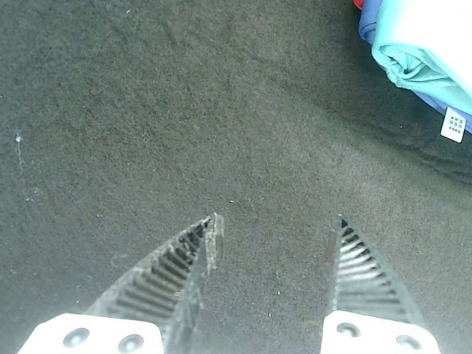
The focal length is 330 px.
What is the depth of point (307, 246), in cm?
21.4
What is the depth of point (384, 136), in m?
0.227
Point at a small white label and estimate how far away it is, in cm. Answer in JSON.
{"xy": [455, 124], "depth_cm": 20.8}
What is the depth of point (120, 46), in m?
0.204
